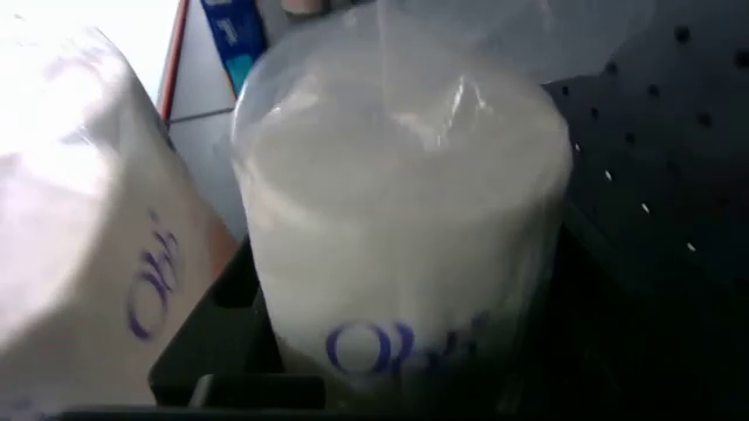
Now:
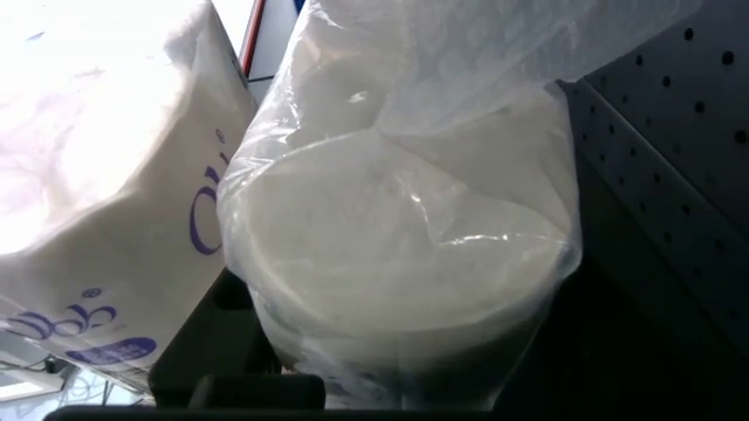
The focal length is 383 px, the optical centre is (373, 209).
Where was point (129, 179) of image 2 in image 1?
[63, 284]
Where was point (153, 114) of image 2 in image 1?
[82, 207]
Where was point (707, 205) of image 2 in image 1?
[594, 228]
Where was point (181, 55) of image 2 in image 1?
[104, 137]
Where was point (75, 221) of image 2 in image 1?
[5, 339]
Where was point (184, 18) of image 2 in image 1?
[105, 94]
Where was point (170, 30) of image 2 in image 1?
[90, 109]
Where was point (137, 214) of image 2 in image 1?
[73, 318]
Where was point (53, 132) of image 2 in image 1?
out of view
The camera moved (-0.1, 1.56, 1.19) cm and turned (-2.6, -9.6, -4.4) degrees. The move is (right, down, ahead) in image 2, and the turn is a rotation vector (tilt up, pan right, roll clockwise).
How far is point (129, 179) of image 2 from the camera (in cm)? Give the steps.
Same point in image 1: (63, 284)
Lens distortion: small
Corrected for the turn = (63, 284) rotated by (2.6, 9.6, 4.4) degrees = (155, 240)
Shift in y = 240 - 179 = 61 px
Pixels from centre = 240 - 209 = 31 px
Depth = (focal length × move down - pixels from centre × move ahead) / shift = (383 × 1.56 - 31 × 1.19) / 61 = (597.48 - 36.89) / 61 = 560.59 / 61 = 9.2 cm
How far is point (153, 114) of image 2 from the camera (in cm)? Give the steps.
Same point in image 1: (82, 207)
Lens distortion: small
Corrected for the turn = (82, 207) rotated by (2.6, 9.6, 4.4) degrees = (173, 173)
Shift in y = 173 - 114 = 59 px
Pixels from centre = 173 - 209 = -36 px
Depth = (focal length × move down - pixels from centre × move ahead) / shift = (383 × 1.56 - (-36) × 1.19) / 59 = (597.48 - (-42.84)) / 59 = 640.32 / 59 = 10.9 cm
